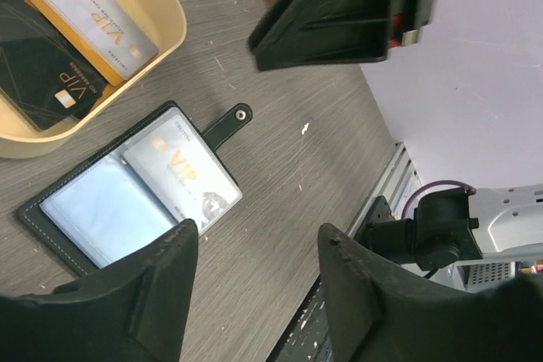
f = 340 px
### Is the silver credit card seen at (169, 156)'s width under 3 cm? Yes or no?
No.

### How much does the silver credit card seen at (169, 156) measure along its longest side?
Roughly 8.9 cm at its longest.

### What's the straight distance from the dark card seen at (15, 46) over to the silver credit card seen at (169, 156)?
Roughly 11.8 cm.

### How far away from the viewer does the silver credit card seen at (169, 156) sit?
Roughly 25.8 cm.

